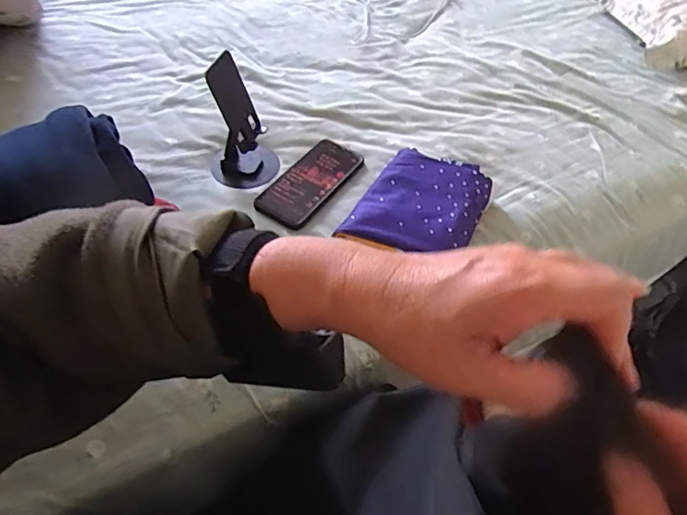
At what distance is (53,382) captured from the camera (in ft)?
0.89

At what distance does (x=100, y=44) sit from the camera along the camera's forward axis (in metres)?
0.94

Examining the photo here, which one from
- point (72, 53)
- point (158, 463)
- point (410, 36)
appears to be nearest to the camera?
point (158, 463)

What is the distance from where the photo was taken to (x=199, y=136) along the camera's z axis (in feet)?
2.52

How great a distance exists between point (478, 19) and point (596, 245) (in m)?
0.64

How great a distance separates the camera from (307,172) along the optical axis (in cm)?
71.4

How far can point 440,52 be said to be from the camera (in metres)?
0.97

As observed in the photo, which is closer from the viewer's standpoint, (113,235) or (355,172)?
(113,235)

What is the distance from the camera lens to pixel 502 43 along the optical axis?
3.285ft

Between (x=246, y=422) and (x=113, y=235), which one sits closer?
(x=113, y=235)

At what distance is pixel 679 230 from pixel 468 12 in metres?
0.65

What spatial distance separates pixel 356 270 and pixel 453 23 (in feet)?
3.24

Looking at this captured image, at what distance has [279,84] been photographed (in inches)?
34.41

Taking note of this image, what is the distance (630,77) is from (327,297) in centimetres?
95.9

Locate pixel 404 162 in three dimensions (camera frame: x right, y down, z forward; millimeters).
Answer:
(87, -134, 708)

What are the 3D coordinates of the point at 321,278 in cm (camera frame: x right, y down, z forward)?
(-1.0, 1.0, 23.9)

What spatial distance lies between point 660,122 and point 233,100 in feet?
2.35

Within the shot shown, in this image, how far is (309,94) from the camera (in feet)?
2.83

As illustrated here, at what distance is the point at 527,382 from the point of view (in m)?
0.20

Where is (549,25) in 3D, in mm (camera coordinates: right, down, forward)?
(452, -510, 1072)

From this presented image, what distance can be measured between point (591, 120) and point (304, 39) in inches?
21.78

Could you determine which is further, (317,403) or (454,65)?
(454,65)

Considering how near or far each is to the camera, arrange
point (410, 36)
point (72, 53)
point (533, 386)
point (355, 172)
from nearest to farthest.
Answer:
1. point (533, 386)
2. point (355, 172)
3. point (72, 53)
4. point (410, 36)
